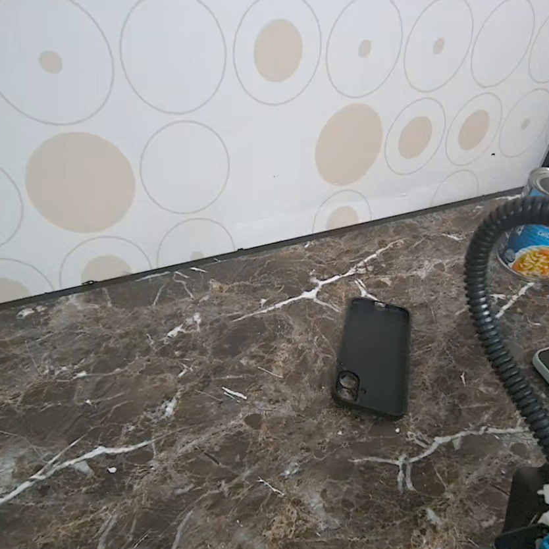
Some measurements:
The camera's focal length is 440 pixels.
Q1. Which way should a virtual pan shift the view, right or left, so that the phone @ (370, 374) drifts toward the edge?
A1. left

Q2. Starting at the middle of the photo, does the path to the phone head towards or away from the right border?
A2. towards

